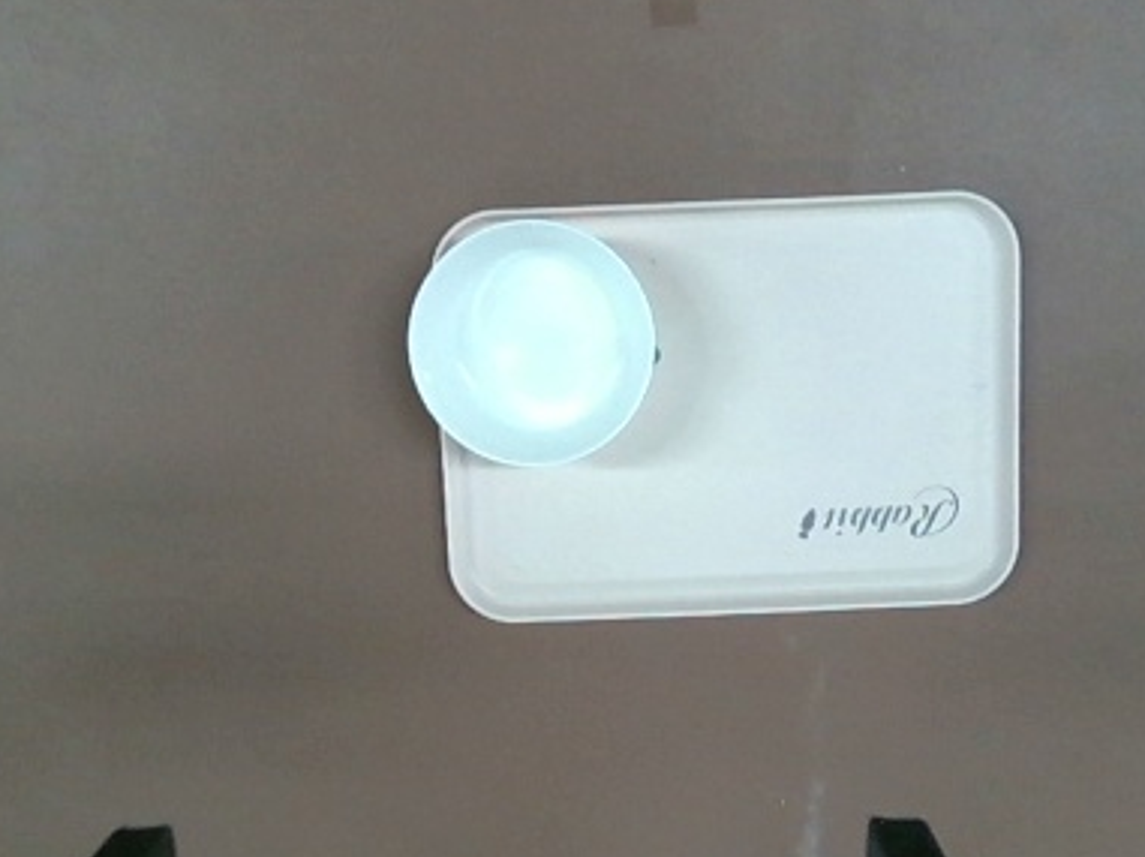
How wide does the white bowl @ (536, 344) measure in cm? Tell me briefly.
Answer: The true width of the white bowl @ (536, 344) is 12 cm.
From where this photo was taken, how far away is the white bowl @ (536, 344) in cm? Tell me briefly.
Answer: The camera sees the white bowl @ (536, 344) at a depth of 60 cm.
